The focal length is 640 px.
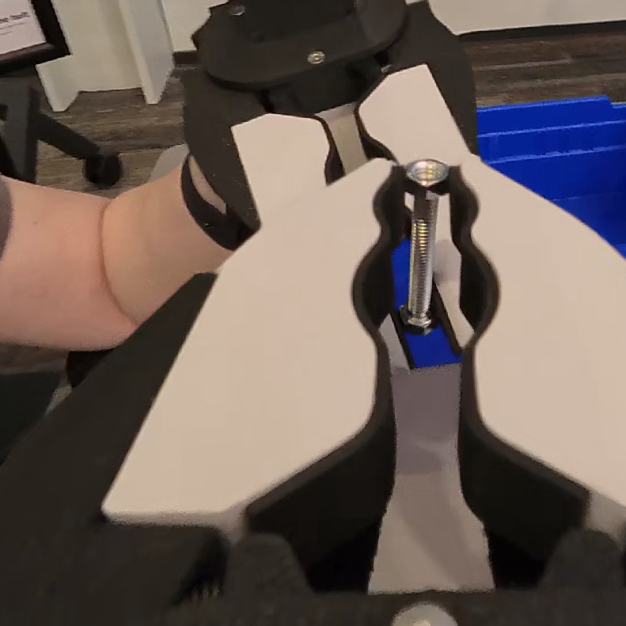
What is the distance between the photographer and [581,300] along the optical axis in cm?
8.6

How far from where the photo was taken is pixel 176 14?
2736mm

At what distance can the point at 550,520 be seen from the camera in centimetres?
7.0

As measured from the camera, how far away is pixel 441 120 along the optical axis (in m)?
0.180

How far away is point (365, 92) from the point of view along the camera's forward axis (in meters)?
0.192

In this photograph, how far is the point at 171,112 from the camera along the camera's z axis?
2.536 metres

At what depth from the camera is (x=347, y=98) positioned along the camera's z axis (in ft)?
0.693
